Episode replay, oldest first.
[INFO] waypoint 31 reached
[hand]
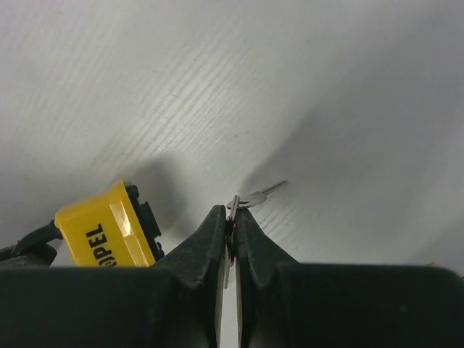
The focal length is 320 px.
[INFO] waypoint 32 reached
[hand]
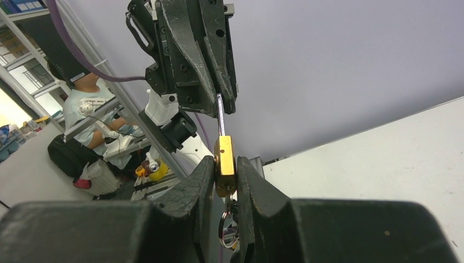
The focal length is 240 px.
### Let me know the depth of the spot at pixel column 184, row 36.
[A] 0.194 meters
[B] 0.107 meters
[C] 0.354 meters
A

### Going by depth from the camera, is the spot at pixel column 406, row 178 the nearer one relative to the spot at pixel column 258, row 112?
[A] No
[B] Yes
B

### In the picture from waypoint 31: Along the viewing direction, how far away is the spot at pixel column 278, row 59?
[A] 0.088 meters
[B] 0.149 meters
B

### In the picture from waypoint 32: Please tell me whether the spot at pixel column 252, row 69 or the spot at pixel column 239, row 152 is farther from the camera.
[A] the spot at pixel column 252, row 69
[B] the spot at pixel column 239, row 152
B

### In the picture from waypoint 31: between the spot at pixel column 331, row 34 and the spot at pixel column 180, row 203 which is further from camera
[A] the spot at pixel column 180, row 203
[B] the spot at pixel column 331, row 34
A

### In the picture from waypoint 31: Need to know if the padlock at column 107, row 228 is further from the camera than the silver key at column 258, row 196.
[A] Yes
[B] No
B

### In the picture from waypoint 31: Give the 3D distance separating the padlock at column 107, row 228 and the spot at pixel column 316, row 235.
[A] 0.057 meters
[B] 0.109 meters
B

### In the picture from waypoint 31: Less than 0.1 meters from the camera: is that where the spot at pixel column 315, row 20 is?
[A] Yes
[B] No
B

